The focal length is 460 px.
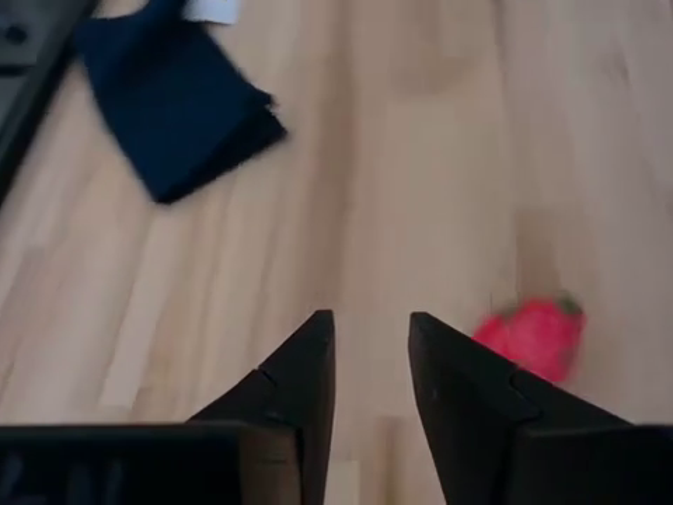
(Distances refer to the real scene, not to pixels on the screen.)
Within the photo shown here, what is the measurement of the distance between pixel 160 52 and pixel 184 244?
197mm

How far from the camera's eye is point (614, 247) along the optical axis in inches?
11.30

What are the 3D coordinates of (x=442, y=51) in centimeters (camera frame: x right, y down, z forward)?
(8.9, -17.0, 38.5)

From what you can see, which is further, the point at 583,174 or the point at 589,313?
the point at 583,174

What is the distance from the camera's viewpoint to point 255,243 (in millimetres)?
314

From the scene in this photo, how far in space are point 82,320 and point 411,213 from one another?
233 millimetres

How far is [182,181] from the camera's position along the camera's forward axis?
32.9cm

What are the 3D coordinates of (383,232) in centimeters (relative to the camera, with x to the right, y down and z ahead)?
(3.2, -1.4, 30.9)

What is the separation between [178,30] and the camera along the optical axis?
41.4 centimetres

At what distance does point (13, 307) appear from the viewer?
0.308m

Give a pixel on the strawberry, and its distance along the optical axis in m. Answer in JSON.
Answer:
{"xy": [534, 337], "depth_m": 0.219}

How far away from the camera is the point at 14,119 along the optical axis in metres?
0.377

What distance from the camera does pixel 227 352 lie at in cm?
27.9

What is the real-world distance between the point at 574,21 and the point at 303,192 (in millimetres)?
279

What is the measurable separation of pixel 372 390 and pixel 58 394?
194 millimetres

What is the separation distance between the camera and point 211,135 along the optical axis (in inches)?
13.37

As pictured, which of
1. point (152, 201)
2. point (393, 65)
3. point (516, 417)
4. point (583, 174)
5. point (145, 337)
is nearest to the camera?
point (516, 417)
